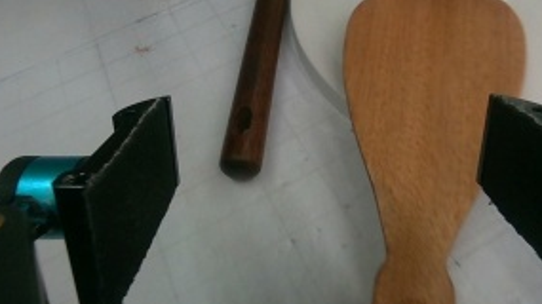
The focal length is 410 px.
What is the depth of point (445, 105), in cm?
16.3
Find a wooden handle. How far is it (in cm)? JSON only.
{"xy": [248, 128], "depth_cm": 17.5}
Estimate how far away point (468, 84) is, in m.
0.166
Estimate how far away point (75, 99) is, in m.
0.221
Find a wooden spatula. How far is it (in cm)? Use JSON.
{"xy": [434, 46], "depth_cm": 17.9}
